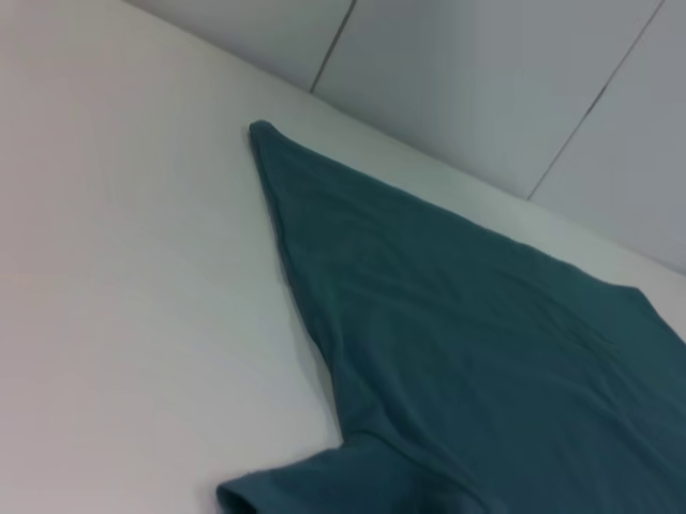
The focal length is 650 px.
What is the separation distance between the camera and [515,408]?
1.347 ft

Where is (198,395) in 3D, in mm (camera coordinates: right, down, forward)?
(-58, 57, 278)

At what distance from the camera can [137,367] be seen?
27.4cm

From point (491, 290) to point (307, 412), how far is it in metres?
0.325

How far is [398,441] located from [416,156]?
669mm

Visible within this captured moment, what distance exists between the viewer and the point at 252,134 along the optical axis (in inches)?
24.95

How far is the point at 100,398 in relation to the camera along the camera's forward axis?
0.249 meters

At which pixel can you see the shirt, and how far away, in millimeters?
(482, 353), 460 millimeters

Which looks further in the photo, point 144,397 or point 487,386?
point 487,386

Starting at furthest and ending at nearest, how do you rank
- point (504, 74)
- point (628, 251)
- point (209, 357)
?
point (628, 251), point (504, 74), point (209, 357)

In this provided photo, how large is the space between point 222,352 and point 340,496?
8.6 cm

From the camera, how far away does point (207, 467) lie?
24.6 centimetres

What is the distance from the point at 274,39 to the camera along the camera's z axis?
0.897m

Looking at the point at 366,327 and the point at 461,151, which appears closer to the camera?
the point at 366,327

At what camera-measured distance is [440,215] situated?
71.7 centimetres

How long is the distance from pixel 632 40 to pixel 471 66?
0.795ft

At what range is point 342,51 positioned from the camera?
91.4 cm

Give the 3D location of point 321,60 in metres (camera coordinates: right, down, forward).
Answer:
(-0.021, -0.282, 0.919)
